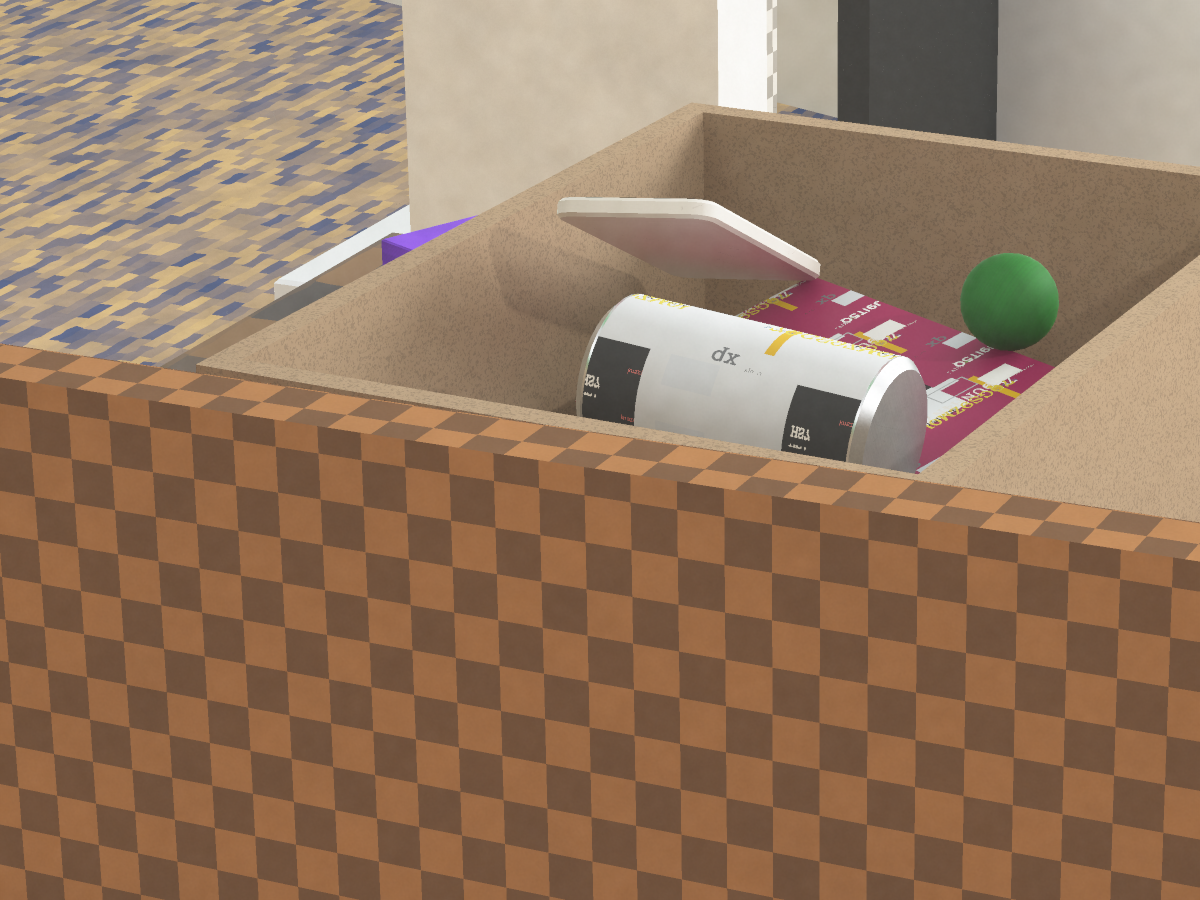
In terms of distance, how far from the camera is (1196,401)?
1.535 m

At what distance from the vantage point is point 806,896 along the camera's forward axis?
83.3 centimetres

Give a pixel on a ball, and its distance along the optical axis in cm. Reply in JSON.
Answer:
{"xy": [1009, 301], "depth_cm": 156.3}

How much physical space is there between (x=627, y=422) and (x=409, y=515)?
0.646 meters

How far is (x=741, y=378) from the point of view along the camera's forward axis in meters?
1.468

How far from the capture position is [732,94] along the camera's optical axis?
290.6cm

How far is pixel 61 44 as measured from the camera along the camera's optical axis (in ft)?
19.027

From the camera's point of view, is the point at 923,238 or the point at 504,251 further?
the point at 923,238

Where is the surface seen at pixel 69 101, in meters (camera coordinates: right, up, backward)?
(-0.748, 0.491, -5.499)

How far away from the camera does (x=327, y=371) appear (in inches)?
59.36

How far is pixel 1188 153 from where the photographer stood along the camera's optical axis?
4.901 meters

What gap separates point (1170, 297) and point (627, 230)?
0.233m

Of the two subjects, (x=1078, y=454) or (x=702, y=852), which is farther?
(x=1078, y=454)

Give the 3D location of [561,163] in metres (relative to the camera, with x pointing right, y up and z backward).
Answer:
(-0.029, 0.217, -2.960)

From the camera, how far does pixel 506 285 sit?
1.623 metres

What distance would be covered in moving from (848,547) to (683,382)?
67.8cm

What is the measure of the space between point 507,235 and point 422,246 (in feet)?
0.168
